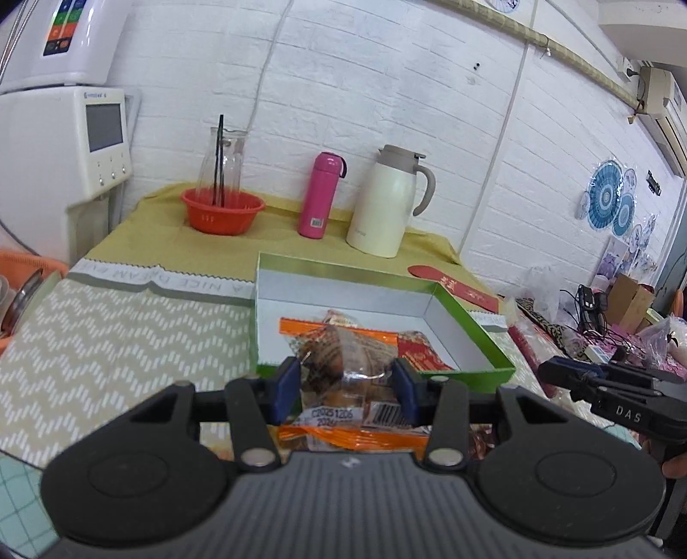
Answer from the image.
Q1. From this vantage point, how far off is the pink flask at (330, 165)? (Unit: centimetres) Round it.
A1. The pink flask at (330, 165) sits about 68 cm away.

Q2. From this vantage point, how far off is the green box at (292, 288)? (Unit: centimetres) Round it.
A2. The green box at (292, 288) sits about 43 cm away.

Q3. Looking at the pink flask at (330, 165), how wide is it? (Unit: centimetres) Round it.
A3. Probably around 6 cm.

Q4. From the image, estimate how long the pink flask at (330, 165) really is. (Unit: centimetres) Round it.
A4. close to 20 cm

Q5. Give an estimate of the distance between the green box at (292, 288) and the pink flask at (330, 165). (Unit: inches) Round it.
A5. Around 14 in.

